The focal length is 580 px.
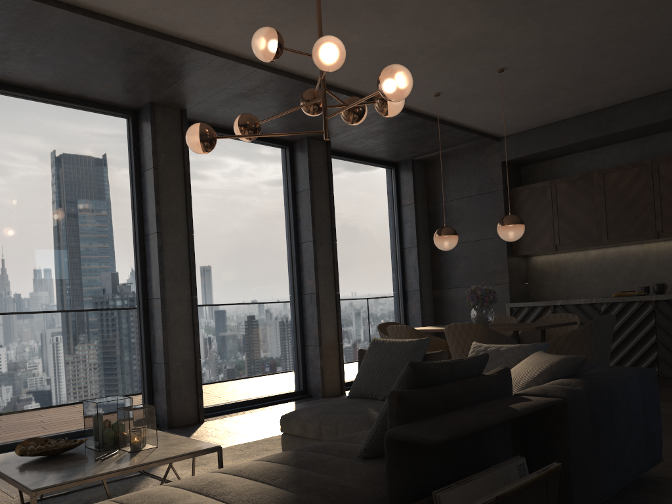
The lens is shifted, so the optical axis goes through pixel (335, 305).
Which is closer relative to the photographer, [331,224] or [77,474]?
[77,474]

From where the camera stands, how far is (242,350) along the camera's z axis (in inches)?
246

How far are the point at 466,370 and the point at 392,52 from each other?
327 centimetres

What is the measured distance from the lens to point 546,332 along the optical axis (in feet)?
18.8

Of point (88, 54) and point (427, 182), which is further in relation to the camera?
point (427, 182)

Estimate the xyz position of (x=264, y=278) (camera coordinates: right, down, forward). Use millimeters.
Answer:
(-806, -298, 6498)

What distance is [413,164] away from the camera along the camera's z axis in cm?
799

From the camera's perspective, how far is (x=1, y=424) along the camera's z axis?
463 cm

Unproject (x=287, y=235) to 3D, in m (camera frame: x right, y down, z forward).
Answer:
(-0.56, -0.81, 6.76)

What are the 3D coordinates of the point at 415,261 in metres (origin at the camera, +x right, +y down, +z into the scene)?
(1.09, -0.60, 7.99)

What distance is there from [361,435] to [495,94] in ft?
14.2

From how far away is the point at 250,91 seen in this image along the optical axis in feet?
17.1

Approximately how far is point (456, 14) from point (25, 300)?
4.04 meters

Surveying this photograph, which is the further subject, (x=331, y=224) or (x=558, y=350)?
(x=331, y=224)

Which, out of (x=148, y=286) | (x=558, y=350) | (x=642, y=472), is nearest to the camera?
(x=642, y=472)

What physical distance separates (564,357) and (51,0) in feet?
12.2

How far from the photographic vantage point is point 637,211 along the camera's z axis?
6.35 meters

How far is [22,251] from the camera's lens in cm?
479

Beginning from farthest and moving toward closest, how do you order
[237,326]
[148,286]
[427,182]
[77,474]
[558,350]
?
[427,182]
[237,326]
[148,286]
[558,350]
[77,474]

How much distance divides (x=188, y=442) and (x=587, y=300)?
5.02 m

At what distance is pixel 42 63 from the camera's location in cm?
443

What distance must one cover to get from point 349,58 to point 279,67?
1.95 feet

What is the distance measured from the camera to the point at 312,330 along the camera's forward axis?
669 centimetres
